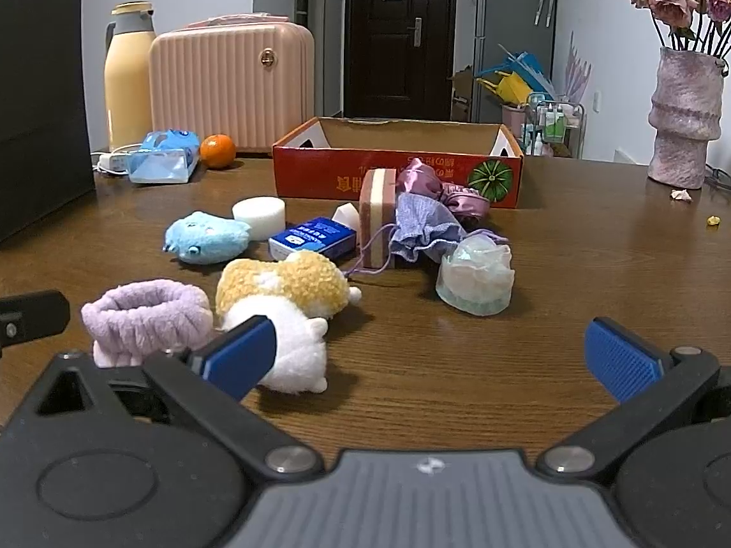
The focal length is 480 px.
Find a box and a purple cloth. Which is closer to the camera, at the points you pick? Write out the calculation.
Box: at (323, 161), depth ≈ 59.7 cm
Purple cloth: at (142, 319), depth ≈ 25.5 cm
Comparison: 25.5 < 59.7
Answer: purple cloth
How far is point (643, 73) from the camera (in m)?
1.459
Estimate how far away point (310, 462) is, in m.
0.055
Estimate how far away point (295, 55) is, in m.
0.752
